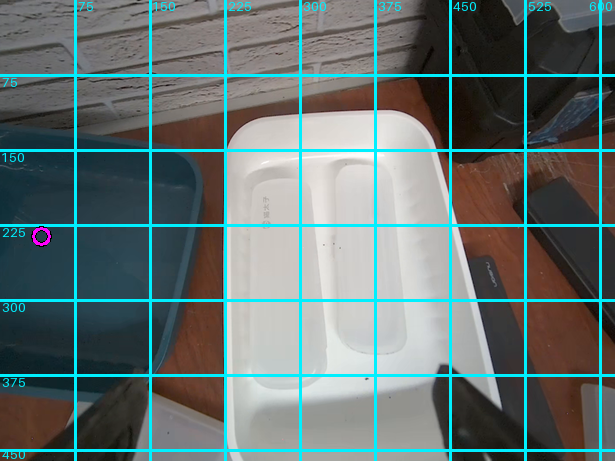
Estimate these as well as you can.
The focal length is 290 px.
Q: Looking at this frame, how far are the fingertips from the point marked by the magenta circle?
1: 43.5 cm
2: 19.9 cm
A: 1
